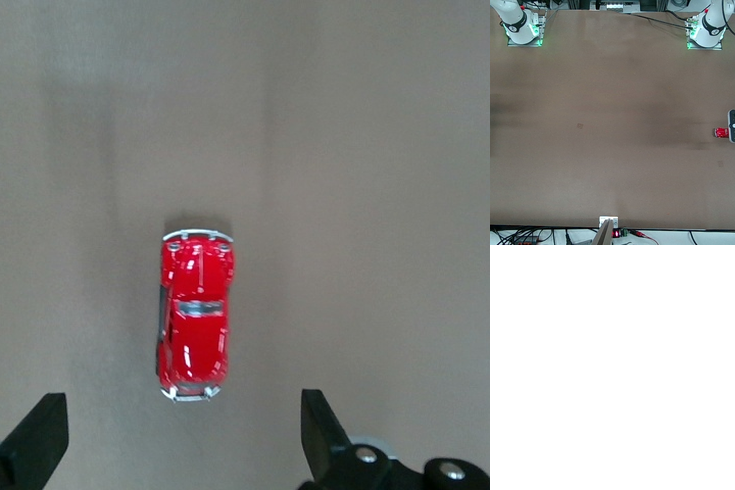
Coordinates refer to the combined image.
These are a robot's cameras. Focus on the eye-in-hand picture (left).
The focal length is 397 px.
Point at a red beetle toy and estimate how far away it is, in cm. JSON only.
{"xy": [194, 317], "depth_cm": 22.8}
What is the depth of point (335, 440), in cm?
11.4
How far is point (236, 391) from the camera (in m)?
0.283
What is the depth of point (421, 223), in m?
0.281
